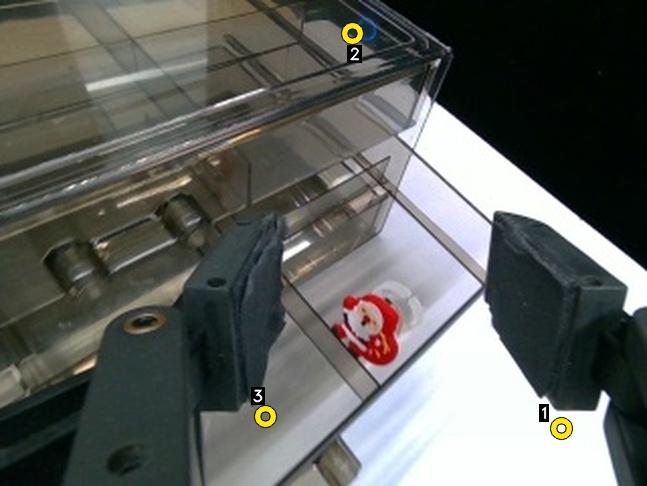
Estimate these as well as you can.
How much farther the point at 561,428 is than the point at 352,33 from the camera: 1.0 inches.
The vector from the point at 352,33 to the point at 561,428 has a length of 7.2 inches.
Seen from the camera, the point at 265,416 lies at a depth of 6.6 inches.
